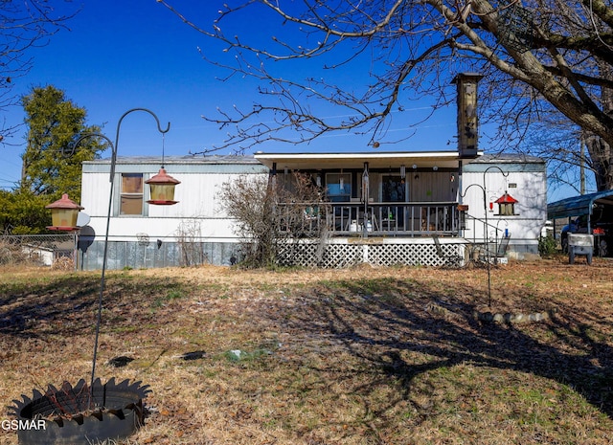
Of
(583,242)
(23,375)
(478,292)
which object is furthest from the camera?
(583,242)

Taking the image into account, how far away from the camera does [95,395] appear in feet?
14.8

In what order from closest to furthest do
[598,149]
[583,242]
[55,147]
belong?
[583,242] → [598,149] → [55,147]

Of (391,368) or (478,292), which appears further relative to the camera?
(478,292)

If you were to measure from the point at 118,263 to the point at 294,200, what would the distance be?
7.09 meters

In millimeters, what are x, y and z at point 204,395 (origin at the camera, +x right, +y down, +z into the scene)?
(-964, 1639, 5117)

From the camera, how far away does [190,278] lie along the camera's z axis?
12.7 meters

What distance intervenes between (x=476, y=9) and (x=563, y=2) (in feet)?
4.29

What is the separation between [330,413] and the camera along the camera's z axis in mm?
4758

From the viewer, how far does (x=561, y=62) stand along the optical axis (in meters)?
4.64

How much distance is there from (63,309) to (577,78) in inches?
337

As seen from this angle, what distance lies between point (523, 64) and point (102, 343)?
233 inches

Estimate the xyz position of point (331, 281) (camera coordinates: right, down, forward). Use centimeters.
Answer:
(55, 129, 1180)

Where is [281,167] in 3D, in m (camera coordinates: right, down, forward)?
(-0.82, -1.77, 17.55)

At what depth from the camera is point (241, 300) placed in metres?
9.83

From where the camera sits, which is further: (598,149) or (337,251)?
(598,149)

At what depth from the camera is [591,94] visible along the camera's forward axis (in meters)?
6.99

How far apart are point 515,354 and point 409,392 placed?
216cm

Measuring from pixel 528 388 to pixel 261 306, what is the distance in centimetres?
506

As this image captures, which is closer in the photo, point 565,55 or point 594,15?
point 594,15

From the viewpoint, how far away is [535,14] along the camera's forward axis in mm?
4980

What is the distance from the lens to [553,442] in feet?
13.8

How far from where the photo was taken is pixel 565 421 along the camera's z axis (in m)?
4.61
